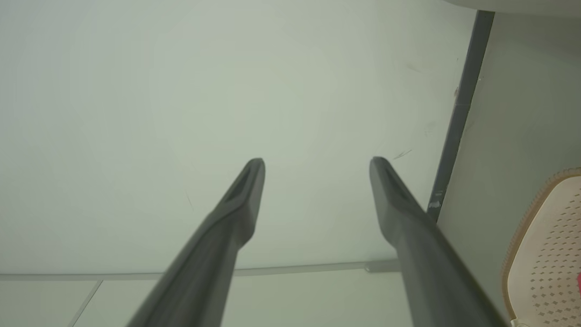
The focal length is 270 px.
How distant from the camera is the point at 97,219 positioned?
2.792 ft

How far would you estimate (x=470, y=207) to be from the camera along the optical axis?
701 millimetres

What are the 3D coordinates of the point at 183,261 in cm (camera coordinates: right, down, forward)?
(-2.8, 2.5, 6.9)

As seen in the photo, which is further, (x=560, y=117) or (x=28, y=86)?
(x=28, y=86)

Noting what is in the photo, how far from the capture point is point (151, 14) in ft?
1.973

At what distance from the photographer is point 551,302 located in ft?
1.331

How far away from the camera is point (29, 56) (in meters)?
0.625

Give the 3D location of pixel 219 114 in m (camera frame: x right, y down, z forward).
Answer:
(-0.182, -0.126, 0.710)

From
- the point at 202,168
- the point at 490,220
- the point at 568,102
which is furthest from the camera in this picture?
the point at 202,168

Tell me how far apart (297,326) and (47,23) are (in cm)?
95.5

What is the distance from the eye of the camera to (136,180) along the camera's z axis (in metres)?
0.785

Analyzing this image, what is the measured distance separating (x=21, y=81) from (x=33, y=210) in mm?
409

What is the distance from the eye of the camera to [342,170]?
794 millimetres

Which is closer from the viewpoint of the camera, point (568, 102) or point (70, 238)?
point (568, 102)

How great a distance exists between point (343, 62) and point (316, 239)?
0.567 meters

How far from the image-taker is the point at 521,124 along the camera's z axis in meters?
0.544

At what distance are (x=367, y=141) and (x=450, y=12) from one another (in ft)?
1.177

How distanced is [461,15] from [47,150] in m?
1.114

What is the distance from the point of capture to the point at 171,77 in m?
0.664

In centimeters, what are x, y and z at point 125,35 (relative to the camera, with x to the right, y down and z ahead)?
(-36.4, -28.2, 61.6)

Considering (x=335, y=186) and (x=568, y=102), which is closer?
(x=568, y=102)

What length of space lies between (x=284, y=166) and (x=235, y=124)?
7.05 inches

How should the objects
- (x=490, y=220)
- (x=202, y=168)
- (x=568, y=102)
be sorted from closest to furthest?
1. (x=568, y=102)
2. (x=490, y=220)
3. (x=202, y=168)
